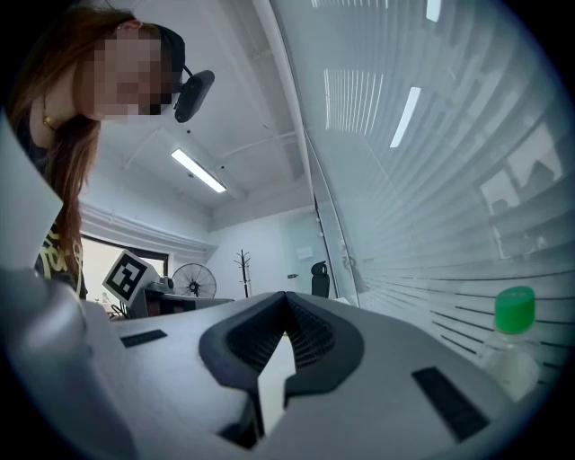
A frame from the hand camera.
How far would I have to move to get from point <220, 147> to point <332, 257> in a straight line in metres? -> About 2.61 metres
distance from camera to point <220, 147> in metres? -> About 2.16 metres
2 metres: is point <307, 127> farther than that from the camera? Yes or no? -> No
